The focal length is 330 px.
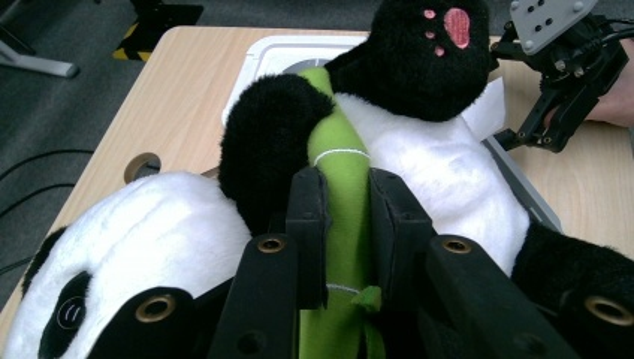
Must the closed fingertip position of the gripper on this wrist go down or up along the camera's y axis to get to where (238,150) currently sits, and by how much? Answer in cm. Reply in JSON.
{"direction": "up", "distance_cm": 2.0}

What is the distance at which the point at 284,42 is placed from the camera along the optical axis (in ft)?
1.44

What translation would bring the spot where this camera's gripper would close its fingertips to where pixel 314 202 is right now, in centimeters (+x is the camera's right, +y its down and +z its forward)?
(-1.0, -0.2, -3.0)

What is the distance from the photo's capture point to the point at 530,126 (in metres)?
0.28

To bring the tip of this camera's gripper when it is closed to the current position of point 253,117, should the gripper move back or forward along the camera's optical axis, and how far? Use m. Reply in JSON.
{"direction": "forward", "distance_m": 0.023}

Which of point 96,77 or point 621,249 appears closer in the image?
point 621,249

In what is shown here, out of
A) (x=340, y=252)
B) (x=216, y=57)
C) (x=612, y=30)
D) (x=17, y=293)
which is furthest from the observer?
(x=216, y=57)

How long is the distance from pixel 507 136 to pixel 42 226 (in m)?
1.48

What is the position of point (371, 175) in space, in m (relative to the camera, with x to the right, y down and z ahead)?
(0.018, -0.001, 0.109)

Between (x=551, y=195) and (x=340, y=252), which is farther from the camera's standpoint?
(x=551, y=195)

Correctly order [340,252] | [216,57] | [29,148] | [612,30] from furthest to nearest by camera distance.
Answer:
1. [29,148]
2. [216,57]
3. [612,30]
4. [340,252]

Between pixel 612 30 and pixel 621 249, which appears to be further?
pixel 621 249

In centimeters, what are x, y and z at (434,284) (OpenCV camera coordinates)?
(2.5, 2.2, 6.8)

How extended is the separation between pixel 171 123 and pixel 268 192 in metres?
0.34

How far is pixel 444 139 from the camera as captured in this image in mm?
140

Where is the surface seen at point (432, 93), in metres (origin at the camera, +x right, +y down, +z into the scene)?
(0.049, -0.037, 0.138)

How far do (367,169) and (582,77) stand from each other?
0.25 m

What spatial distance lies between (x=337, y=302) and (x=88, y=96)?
1.74 m

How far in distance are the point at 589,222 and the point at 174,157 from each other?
0.44m

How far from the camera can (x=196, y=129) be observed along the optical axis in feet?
1.36

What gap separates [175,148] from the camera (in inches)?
15.97

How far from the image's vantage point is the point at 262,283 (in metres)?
0.06

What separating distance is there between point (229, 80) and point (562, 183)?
403 mm

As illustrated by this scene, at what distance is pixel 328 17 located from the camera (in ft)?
4.63

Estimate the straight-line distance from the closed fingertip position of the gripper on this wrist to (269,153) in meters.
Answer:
0.04

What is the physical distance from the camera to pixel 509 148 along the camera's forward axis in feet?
0.99

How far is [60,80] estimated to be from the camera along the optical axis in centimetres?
151.6
